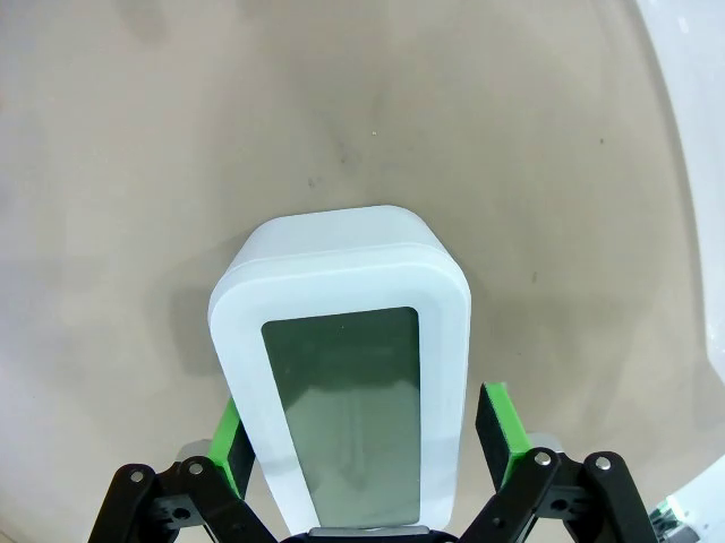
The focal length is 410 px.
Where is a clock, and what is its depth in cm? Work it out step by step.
Pixel: (340, 338)
Edge pixels: (224, 372), (466, 366)
Size in the image = √((466 - 224)² + (372 - 366)²) = 242 px
Actual size ≈ 6.7 cm
Distance from the camera = focal length · actual size / size in the image = 410 · 6.7 / 242 = 11.4 cm
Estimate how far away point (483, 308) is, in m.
0.160
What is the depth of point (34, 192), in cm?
12.1
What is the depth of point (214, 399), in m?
0.171
